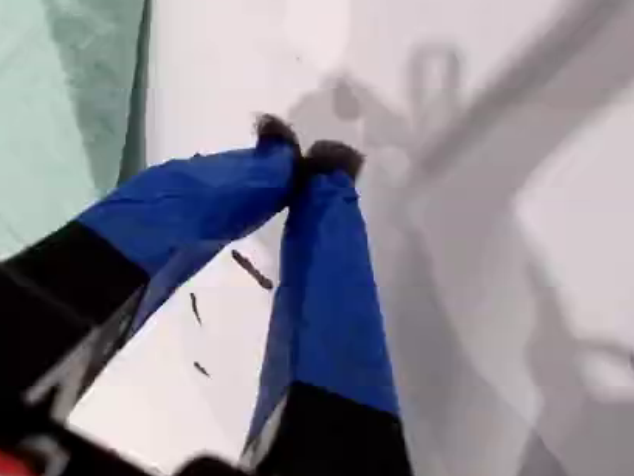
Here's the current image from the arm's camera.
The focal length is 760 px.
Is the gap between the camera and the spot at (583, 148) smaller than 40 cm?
yep
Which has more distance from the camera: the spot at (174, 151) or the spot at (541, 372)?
the spot at (174, 151)
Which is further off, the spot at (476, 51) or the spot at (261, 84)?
the spot at (261, 84)
